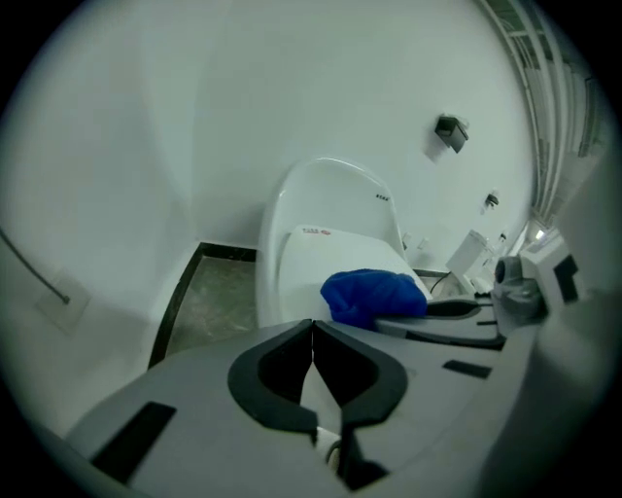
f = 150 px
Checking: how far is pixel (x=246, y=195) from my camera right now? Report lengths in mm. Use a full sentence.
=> Looking through the camera, pixel (x=246, y=195) is about 593 millimeters away.
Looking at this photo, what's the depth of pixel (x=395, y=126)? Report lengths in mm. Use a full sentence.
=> From the lens, pixel (x=395, y=126) is about 496 millimeters away.
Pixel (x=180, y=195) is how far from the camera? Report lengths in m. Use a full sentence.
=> The z-distance from the camera to pixel (x=180, y=195) is 0.445 meters.
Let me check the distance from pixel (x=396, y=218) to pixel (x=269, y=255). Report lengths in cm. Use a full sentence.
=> A string stretched from pixel (x=396, y=218) to pixel (x=269, y=255) would measure 41.2 centimeters.
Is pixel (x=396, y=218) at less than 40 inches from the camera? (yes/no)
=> yes
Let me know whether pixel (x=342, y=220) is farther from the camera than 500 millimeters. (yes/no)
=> no
